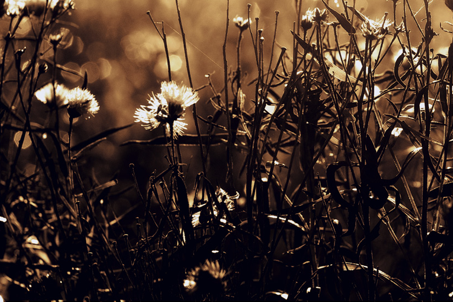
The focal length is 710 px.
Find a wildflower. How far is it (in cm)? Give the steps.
Position in the image: (167, 108)
Endpoints: (143, 125), (192, 89)
Size in the image = √((192 − 143)² + (125 − 89)²) = 61 px
True size ≈ 3.6 cm
Depth = focal length × true size ÷ size in the image = 710 × 3.6 ÷ 61 = 41.9 cm
